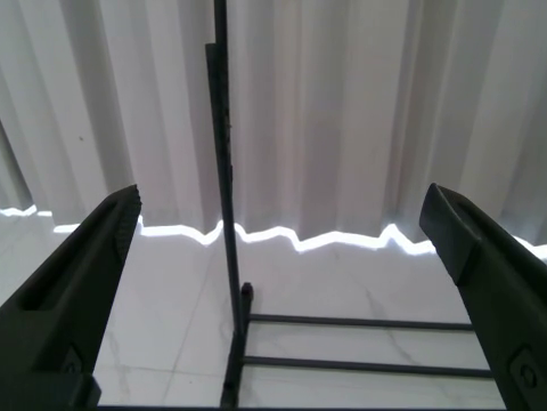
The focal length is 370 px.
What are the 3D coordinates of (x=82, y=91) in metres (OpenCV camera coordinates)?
(-0.577, -0.344, 1.084)

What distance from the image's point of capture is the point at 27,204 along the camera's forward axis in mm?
1417

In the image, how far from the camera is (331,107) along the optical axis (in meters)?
1.10

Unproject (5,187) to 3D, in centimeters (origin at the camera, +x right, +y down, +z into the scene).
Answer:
(-105.9, -7.0, 139.1)

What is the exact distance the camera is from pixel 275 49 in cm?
105.3

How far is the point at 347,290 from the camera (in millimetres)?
1140

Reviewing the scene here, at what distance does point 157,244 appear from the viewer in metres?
1.29

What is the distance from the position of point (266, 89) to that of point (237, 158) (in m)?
0.23

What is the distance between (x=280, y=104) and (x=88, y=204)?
29.66 inches

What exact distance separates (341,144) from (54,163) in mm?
947

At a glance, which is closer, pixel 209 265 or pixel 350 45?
pixel 350 45

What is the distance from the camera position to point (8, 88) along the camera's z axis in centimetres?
110.0

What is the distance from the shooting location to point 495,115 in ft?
3.50

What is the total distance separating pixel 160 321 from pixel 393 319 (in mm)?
654

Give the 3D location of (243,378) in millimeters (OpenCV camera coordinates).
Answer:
(-73, 414, 880)

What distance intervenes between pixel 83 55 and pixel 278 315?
93.5 centimetres

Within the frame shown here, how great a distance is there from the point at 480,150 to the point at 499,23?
0.34 meters

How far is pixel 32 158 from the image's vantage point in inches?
47.96

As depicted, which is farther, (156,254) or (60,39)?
(156,254)

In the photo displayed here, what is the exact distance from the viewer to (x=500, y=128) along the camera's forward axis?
1077 mm
